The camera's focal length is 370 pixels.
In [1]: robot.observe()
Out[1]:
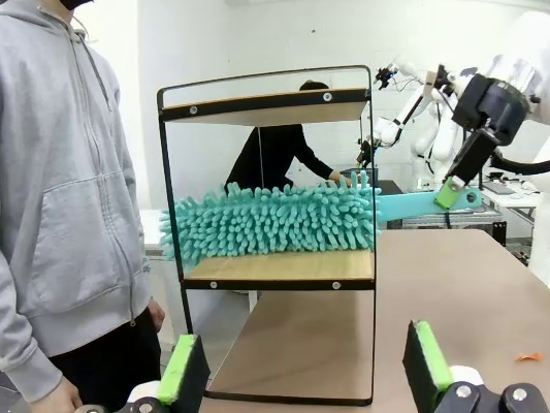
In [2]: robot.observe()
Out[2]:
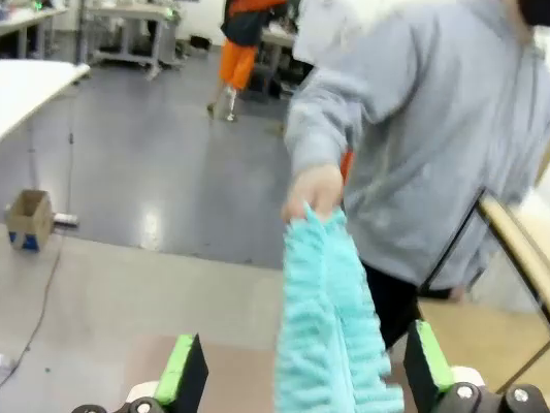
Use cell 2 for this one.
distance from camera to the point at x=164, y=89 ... 4.011 m
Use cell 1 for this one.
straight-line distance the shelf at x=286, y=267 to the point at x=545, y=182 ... 0.833 m
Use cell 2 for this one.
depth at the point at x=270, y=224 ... 2.411 m
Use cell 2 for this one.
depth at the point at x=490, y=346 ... 0.453 m
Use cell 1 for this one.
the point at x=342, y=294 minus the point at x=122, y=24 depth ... -1.149 m
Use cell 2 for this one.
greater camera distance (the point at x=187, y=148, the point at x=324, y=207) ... The point at x=187, y=148
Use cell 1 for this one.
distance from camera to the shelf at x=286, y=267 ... 0.388 m
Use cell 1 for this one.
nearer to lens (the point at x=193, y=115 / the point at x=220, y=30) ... The point at x=193, y=115
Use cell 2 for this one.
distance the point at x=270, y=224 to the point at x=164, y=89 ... 2.487 m
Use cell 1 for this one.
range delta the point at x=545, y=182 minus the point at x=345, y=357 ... 0.331 m
